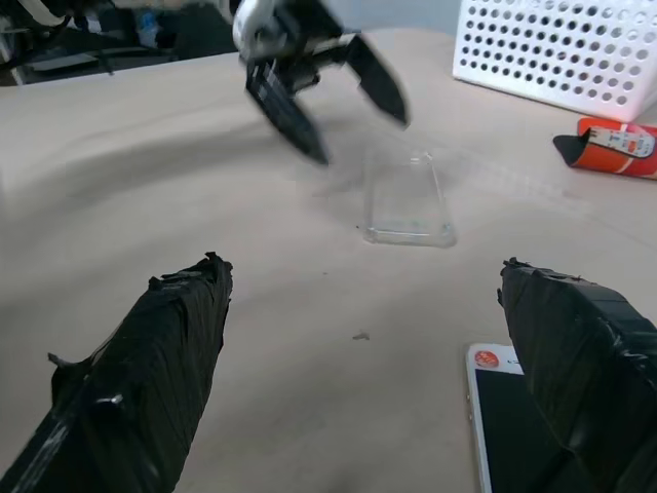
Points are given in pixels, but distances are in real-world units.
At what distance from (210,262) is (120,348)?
0.036m

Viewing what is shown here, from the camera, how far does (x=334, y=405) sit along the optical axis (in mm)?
175

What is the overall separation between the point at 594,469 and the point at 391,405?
0.377 ft

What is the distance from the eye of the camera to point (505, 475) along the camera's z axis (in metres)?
0.151

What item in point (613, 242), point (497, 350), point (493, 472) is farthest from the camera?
point (613, 242)

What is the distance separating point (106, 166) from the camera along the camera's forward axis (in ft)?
1.140

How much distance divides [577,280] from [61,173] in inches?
15.09

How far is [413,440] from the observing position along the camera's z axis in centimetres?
16.3

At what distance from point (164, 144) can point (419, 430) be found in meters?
0.330

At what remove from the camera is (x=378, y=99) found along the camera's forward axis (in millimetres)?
286

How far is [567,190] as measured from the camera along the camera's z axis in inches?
12.18

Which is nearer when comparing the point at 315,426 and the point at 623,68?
the point at 315,426

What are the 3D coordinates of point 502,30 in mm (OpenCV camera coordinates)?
(203, -245, 456)

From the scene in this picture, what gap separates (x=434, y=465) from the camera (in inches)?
6.09

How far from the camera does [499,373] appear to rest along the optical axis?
184 mm

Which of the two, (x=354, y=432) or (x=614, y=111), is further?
(x=614, y=111)

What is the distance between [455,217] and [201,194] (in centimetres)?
18.7

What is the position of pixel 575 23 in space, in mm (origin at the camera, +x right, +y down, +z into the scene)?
(253, -224, 403)

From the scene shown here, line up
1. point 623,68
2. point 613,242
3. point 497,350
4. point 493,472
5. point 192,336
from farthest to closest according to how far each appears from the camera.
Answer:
point 623,68
point 613,242
point 497,350
point 493,472
point 192,336

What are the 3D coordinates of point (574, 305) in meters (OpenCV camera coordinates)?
(0.045, 0.011, 0.072)

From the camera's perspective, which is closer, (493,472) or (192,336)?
(192,336)

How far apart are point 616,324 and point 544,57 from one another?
46.6 cm

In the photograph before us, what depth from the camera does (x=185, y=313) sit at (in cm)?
7.3
